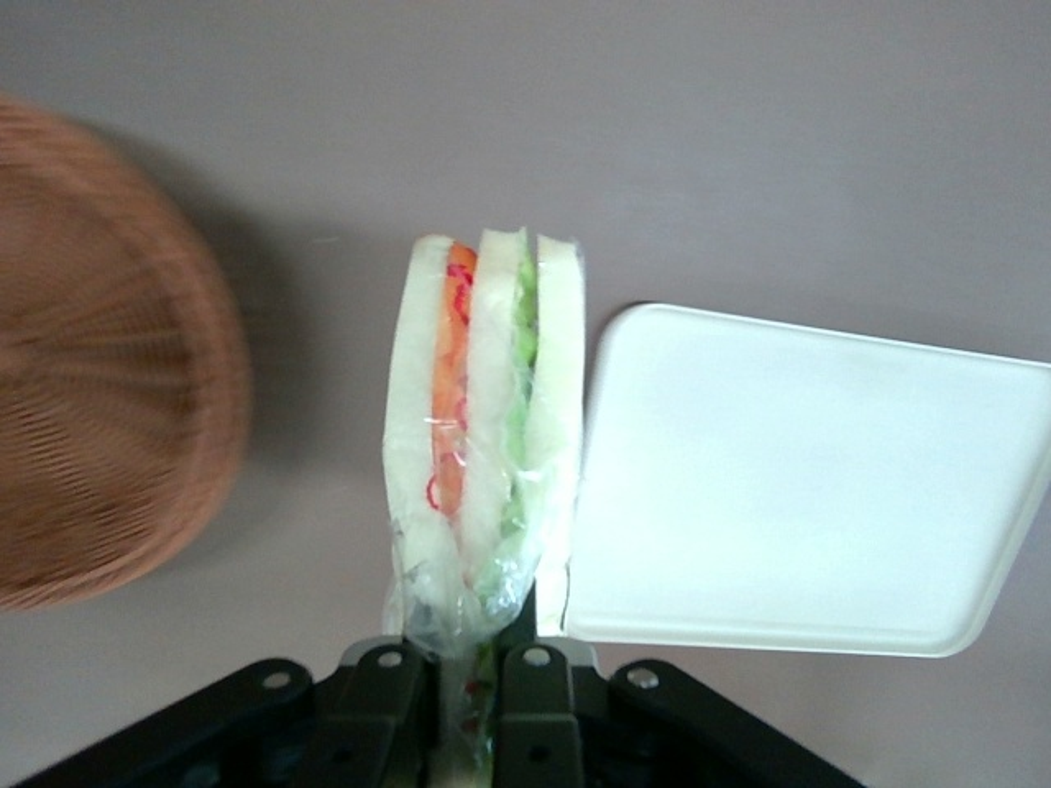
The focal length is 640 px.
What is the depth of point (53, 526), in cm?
39.9
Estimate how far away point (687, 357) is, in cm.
43.6
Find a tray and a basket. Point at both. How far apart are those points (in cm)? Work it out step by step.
Tray: at (805, 486), depth ~ 48.2 cm
Basket: at (99, 353), depth ~ 37.8 cm
Gap in the image plane ~ 47.6 cm
Depth gap = 48.2 - 37.8 = 10.4 cm
Straight-line distance = sqrt(gap in the image plane**2 + depth gap**2) = sqrt(47.6**2 + 10.4**2) = 48.7 cm
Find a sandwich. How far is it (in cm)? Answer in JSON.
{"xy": [486, 426], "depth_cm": 13.1}
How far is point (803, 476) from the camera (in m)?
0.48
